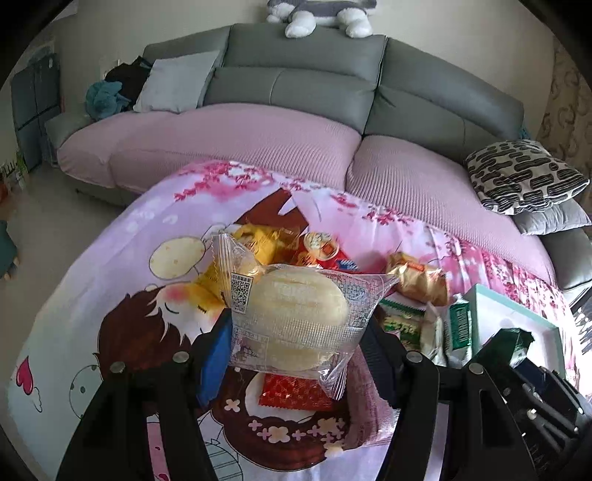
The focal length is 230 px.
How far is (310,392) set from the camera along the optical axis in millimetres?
165

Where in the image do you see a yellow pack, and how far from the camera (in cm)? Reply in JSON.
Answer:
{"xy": [255, 241], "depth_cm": 20.3}

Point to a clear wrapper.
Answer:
(296,315)

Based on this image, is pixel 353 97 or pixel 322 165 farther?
pixel 353 97

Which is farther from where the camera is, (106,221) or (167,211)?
(106,221)

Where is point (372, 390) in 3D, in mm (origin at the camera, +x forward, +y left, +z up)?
(139, -57, -100)

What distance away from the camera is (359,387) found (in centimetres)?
14.5

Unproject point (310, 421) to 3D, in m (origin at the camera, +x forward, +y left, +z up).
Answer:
(0.150, -0.012, -0.137)

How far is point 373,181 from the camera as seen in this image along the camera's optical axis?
1.498ft

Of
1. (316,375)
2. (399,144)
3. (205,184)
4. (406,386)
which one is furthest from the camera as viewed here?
(399,144)

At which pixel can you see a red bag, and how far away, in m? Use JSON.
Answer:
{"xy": [326, 252], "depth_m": 0.209}

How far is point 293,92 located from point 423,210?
0.736m

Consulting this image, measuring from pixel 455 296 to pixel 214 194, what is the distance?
34.6 centimetres

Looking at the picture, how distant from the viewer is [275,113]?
702mm

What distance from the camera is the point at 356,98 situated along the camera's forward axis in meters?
0.742

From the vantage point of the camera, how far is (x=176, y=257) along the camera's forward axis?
0.752 feet

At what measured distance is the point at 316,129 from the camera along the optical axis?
64.0 cm

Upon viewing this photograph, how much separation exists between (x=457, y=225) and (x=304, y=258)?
375 mm

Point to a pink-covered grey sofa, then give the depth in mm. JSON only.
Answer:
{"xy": [296, 148], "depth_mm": 503}

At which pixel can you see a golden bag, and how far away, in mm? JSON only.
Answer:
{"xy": [418, 281], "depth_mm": 228}

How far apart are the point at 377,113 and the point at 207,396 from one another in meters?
1.000

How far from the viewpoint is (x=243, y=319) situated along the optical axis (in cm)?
10.0
